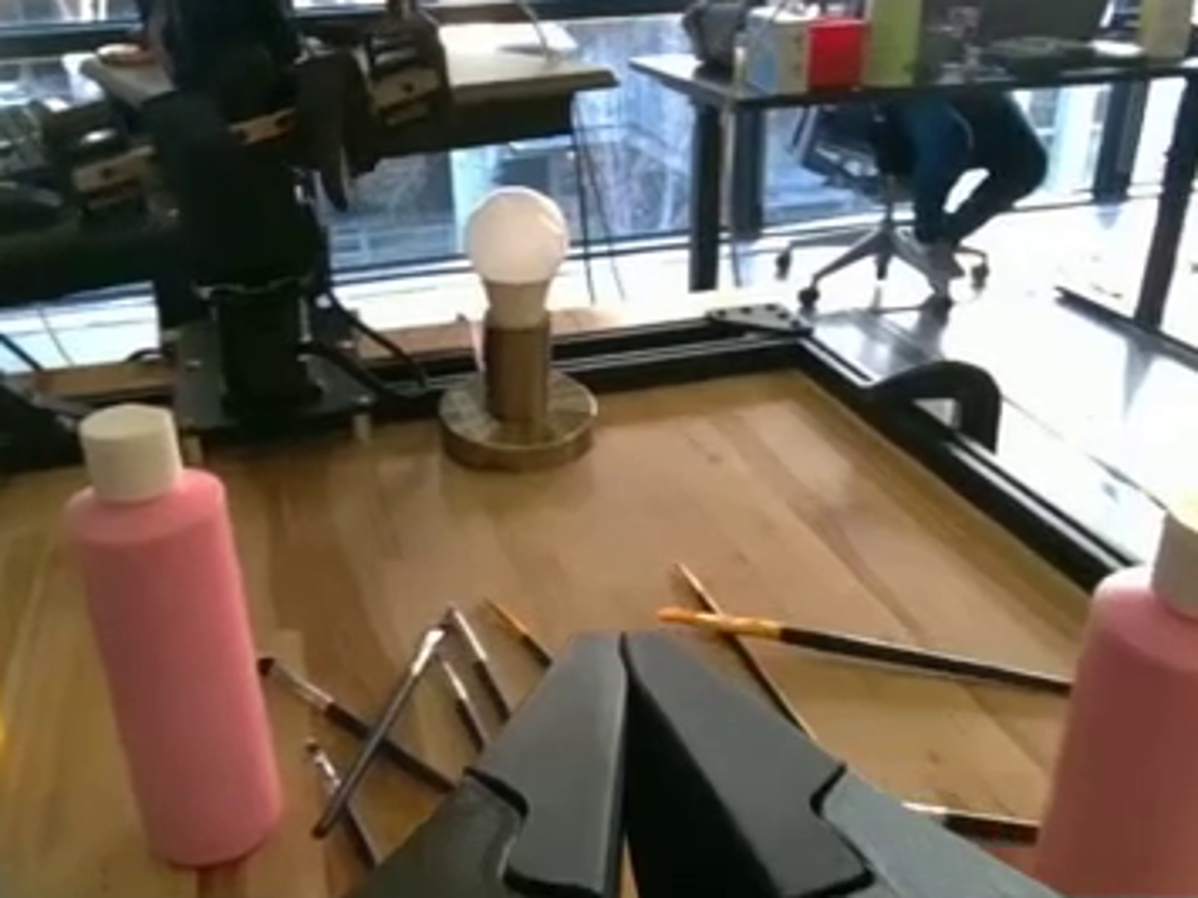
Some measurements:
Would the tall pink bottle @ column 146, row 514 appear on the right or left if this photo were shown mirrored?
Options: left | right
right
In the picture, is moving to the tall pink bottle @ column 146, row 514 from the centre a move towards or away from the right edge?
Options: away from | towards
away from
